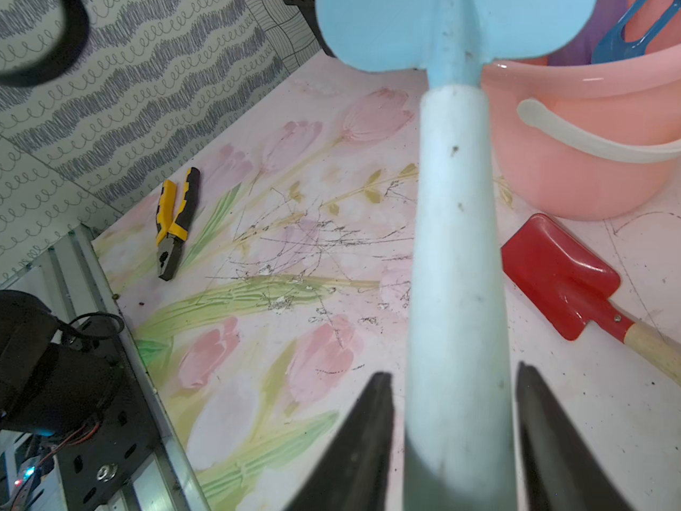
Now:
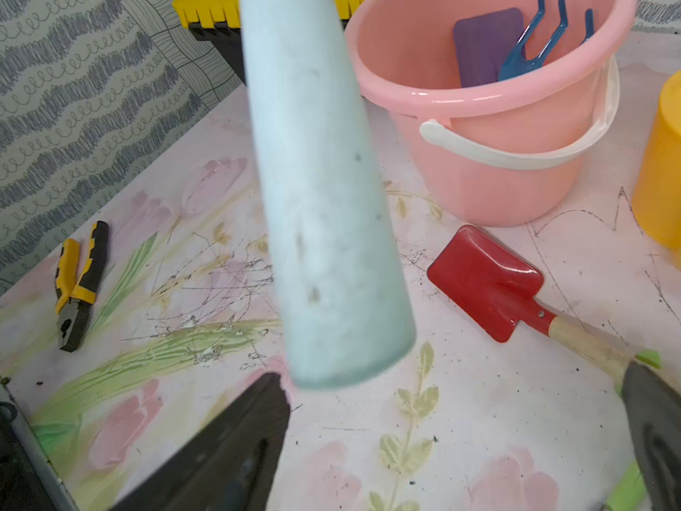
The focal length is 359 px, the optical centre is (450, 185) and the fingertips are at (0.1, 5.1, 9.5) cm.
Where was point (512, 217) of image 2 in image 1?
[591, 211]
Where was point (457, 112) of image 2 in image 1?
[561, 92]
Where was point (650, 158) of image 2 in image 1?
out of view
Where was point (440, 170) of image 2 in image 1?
[519, 152]
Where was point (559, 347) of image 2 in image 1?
[635, 356]
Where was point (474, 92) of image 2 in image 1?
[580, 72]
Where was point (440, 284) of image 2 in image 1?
[506, 270]
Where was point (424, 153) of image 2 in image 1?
[507, 131]
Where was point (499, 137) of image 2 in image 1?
[598, 124]
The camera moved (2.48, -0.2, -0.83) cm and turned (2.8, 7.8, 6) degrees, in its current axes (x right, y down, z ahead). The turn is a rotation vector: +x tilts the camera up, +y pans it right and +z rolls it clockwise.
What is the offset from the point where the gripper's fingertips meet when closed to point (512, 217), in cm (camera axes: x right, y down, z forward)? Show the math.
Same point in image 1: (591, 211)
Lens distortion: small
With the camera's turn undone = (591, 211) rotated by (-2.8, -7.8, -6) degrees = (540, 215)
Parallax in x = 540 − 512 = 28 px
Pixels from centre = 540 − 450 = 90 px
Depth = (focal length × move right − pixels from centre × move ahead) ÷ parallax = (359 × 2.48 − 90 × (-0.83)) ÷ 28 = (890.32 − (-74.7)) ÷ 28 = 965.02 ÷ 28 = 34.5 cm
Right of the camera ≈ 6.0 cm
Down from the camera ≈ 2.9 cm
Offset = (right, down, depth) − fingertips = (6.0, 2.9, 34.5) − (0.1, 5.1, 9.5) = (5.9, -2.2, 25.0) cm
If I closed now, would that point be between the fingertips? no
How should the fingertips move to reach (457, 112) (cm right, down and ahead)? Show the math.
Same point in image 1: (561, 92)
Lens distortion: small
With the camera's turn undone = (561, 92) rotated by (-2.8, -7.8, -6) degrees = (500, 105)
Parallax in x = 500 − 457 = 43 px
Pixels from centre = 500 − 450 = 50 px
Depth = (focal length × move right − pixels from centre × move ahead) ÷ parallax = (359 × 2.48 − 50 × (-0.83)) ÷ 43 = (890.32 − (-41.5)) ÷ 43 = 931.82 ÷ 43 = 21.7 cm
Right of the camera ≈ 0.5 cm
Down from the camera ≈ -4.1 cm
Offset = (right, down, depth) − fingertips = (0.5, -4.1, 21.7) − (0.1, 5.1, 9.5) = (0.4, -9.2, 12.2) cm
If I closed now, would that point be between the fingertips? no
